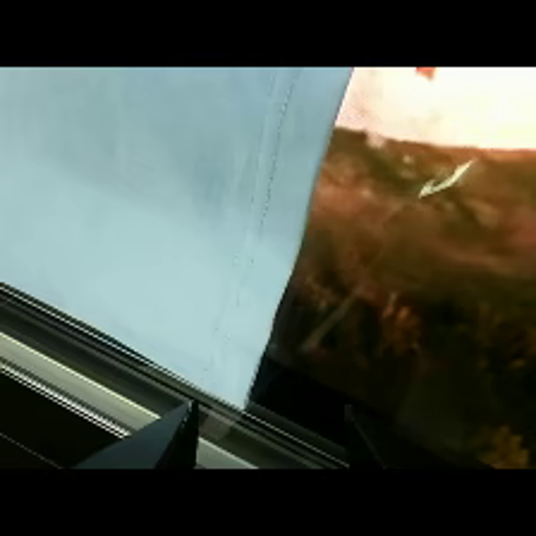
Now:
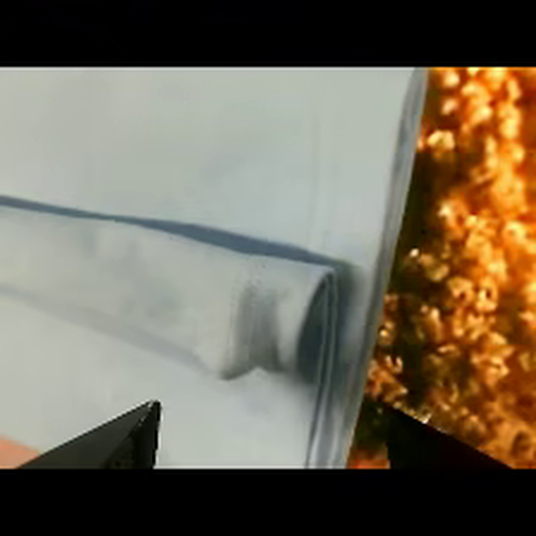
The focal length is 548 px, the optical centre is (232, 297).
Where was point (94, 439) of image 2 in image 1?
on the gripper
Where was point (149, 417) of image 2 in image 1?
on the gripper
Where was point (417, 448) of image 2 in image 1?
on the gripper
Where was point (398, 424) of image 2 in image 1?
on the gripper
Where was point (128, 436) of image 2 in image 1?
on the gripper
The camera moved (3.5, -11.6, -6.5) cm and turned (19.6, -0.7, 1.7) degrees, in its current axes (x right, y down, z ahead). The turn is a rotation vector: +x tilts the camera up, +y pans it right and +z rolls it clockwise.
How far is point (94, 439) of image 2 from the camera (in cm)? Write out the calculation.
Match in image 1: it moves with the camera, so can't triangulate
Estimated depth ≈ 13.1 cm
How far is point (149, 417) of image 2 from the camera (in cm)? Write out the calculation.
Match in image 1: it moves with the camera, so can't triangulate
Estimated depth ≈ 15.3 cm
